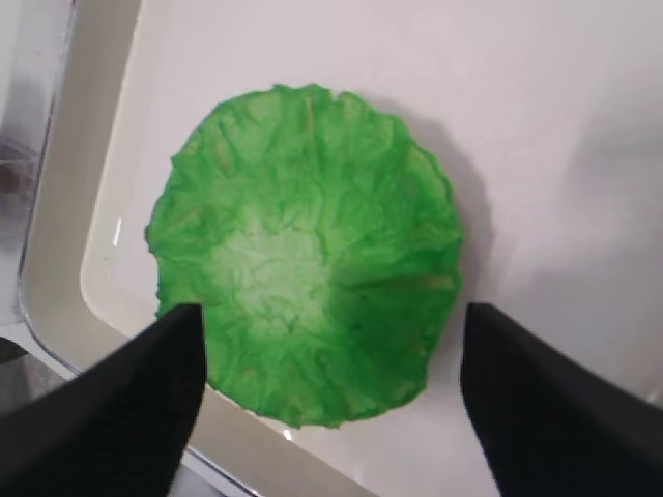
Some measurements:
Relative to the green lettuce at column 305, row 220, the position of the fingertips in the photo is lower.
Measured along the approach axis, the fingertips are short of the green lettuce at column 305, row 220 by 5.6 cm.
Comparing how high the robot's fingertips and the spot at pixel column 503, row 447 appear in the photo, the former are higher.
